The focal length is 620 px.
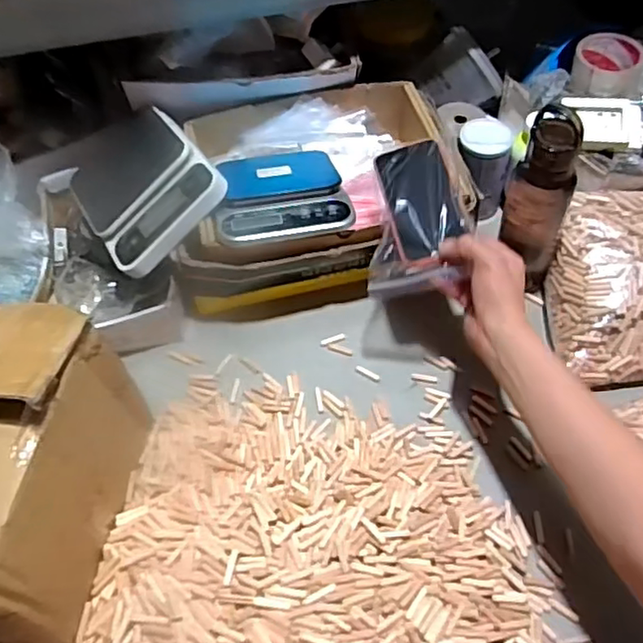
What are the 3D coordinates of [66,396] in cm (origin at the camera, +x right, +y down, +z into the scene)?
(-19.5, 5.5, 51.8)

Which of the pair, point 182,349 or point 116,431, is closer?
point 116,431

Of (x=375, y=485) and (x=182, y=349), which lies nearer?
(x=375, y=485)

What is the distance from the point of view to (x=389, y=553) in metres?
0.58

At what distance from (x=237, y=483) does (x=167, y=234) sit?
0.27 metres

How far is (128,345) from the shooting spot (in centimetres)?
72.5

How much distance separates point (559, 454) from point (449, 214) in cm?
25.7

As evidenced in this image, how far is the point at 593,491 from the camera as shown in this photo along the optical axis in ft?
1.49

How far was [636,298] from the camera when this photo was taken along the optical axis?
65.3cm

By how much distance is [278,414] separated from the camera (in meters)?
0.69

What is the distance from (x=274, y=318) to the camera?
0.77m

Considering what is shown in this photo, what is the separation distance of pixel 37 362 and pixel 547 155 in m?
0.49

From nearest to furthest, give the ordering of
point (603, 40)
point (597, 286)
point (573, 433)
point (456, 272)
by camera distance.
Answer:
point (573, 433) < point (456, 272) < point (597, 286) < point (603, 40)

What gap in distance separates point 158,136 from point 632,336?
22.52 inches

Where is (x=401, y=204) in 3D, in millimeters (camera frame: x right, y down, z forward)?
(82, -120, 623)

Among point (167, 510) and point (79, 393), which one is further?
point (167, 510)

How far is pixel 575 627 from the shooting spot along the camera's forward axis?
557 mm

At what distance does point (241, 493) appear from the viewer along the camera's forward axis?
0.63 m

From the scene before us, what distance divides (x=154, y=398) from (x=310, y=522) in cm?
23.9

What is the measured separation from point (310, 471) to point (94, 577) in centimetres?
20.4

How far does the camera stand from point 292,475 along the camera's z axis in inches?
25.20

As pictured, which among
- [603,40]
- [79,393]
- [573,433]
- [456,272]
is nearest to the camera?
[573,433]

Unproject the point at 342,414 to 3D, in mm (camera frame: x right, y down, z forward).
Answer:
(25, 97, 683)
